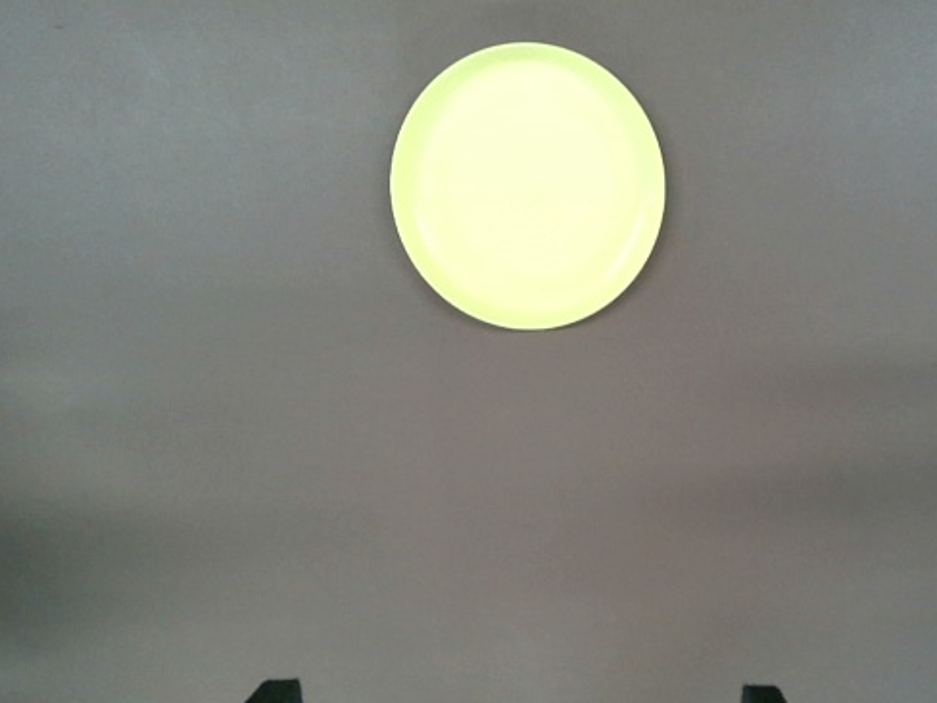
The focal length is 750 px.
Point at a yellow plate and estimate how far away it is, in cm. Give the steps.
Pixel: (528, 187)
Edges: (427, 86), (628, 287)
Size in the image = sqrt((628 - 427)^2 + (287 - 86)^2) = 284 px
Actual size: about 18.7 cm
Distance = focal length * actual size / size in the image = 750 * 18.7 / 284 = 49.4 cm
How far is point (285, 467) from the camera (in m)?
0.574
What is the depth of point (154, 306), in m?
0.536
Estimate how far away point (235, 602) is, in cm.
60.8
